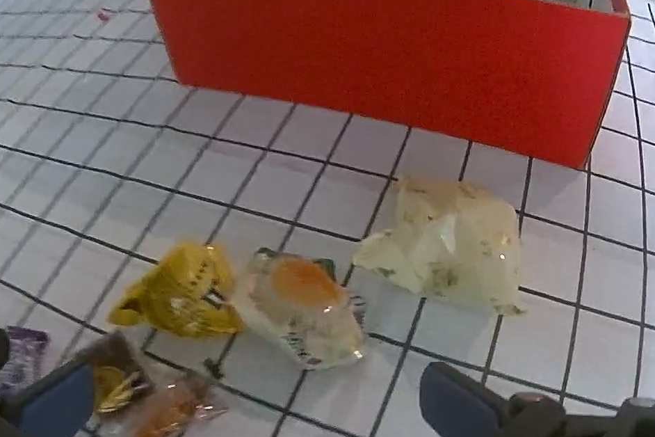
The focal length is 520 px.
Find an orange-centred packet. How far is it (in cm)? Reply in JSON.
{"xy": [305, 312], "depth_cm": 20.5}
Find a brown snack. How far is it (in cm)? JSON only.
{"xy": [118, 374], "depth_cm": 20.9}
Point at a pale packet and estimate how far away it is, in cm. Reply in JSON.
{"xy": [444, 245], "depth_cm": 20.9}
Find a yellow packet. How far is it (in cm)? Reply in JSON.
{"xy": [184, 294], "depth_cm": 22.4}
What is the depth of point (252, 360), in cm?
23.1
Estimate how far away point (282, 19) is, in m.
0.27
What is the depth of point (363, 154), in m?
0.29
